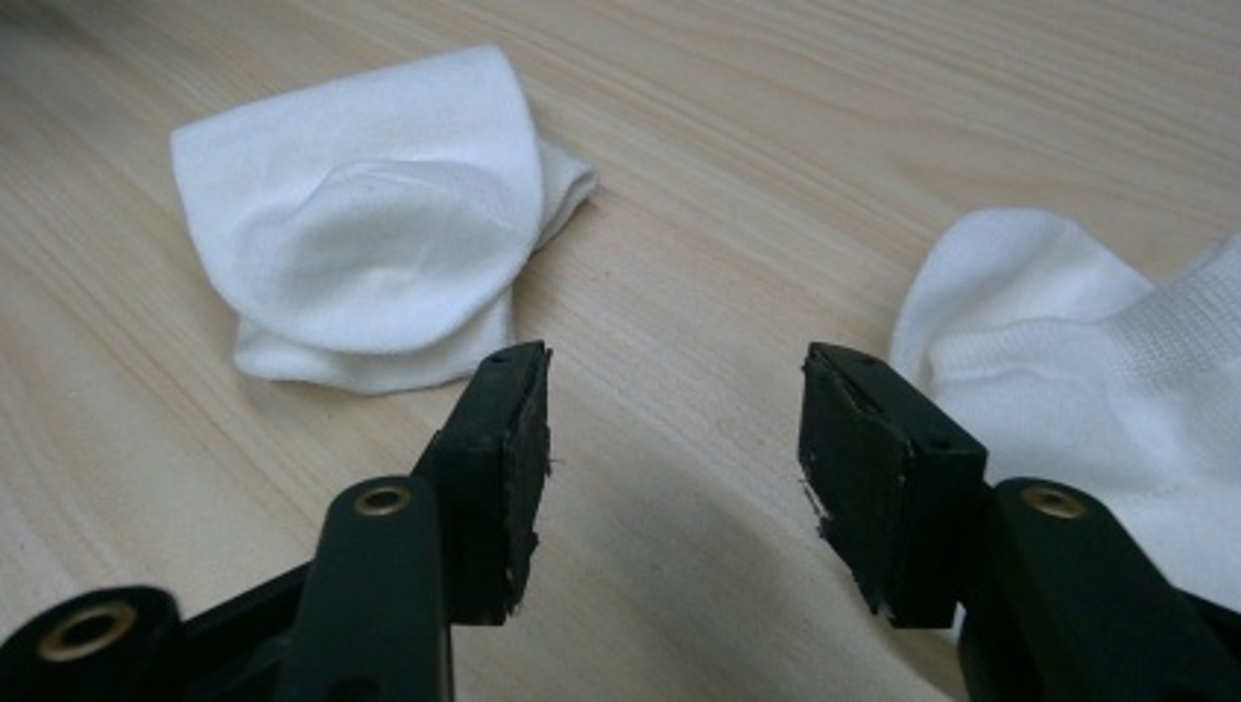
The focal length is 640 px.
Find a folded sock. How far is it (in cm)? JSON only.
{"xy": [373, 220], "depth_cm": 13.4}
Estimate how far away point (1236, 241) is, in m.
0.114
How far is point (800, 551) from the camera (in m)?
0.123
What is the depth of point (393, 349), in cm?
13.5
